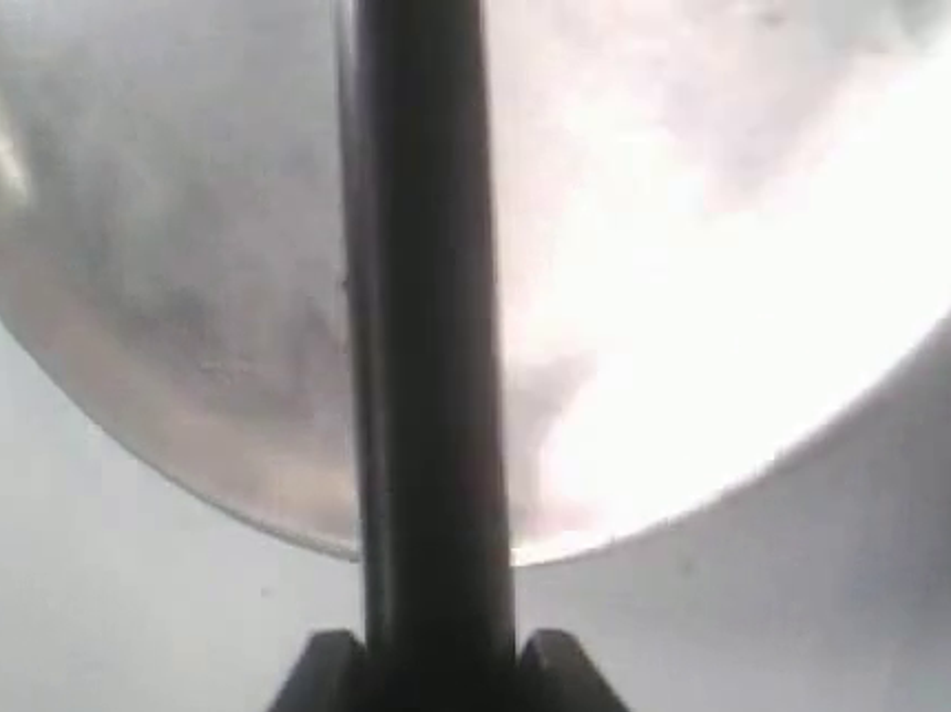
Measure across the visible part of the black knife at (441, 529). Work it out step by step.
True size ≈ 1.5 cm
Edge pixels: (362, 533), (507, 526)
Size in the image = √((507 - 362)² + (533 - 526)²) = 145 px
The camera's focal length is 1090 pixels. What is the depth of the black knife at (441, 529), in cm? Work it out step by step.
Depth = focal length · true size / size in the image = 1090 · 1.5 / 145 = 11.3 cm
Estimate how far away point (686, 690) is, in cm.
18.0
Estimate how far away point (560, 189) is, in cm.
16.9
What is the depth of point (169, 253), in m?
0.227
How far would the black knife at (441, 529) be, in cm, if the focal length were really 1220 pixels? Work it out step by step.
Depth = focal length · true size / size in the image = 1220 · 1.5 / 145 = 12.6 cm
